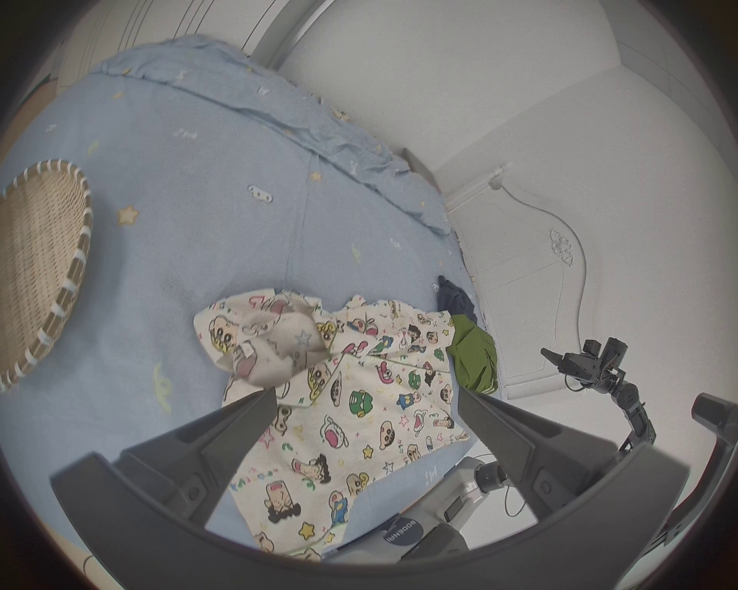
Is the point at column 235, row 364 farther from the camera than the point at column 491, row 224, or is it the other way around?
the point at column 491, row 224
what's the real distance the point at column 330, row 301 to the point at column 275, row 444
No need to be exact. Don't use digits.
two hundred forty-three millimetres
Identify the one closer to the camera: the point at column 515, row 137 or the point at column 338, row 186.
the point at column 338, row 186
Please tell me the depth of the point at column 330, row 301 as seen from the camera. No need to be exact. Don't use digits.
three hundred sixty-two millimetres
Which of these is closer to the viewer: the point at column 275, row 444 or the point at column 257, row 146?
the point at column 275, row 444
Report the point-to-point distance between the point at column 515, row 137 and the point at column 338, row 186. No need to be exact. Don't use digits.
one thousand five hundred thirty-two millimetres
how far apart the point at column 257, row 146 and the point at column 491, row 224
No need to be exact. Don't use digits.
one thousand two hundred seventy-four millimetres
